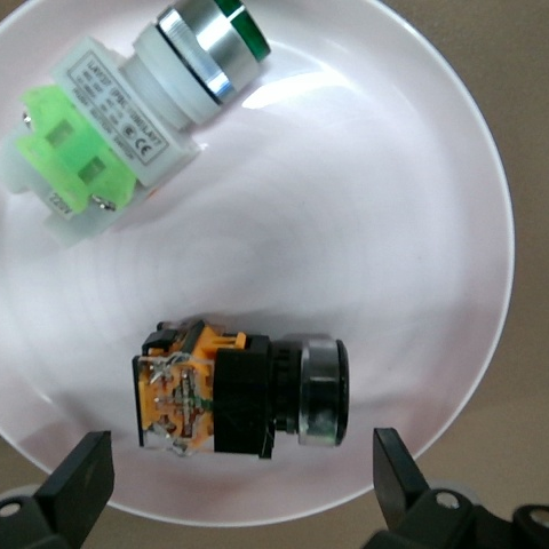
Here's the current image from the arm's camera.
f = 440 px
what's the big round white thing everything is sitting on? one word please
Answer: plate
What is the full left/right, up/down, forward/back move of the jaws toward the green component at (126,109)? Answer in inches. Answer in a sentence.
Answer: Shift 1.1 inches to the left, 4.2 inches up and 1.5 inches back.
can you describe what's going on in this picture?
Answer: two push-button style electrical parts are lying on a white plate, one with a white and bright green body and the other black and orange with a clear cover. the plate sits on a brownish surface, and two black gripper fingers poke in from the bottom corners.
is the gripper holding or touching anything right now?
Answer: no, the fingers are open and there's nothing between them.
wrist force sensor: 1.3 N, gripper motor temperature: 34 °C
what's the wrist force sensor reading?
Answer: it reads 1.3 N
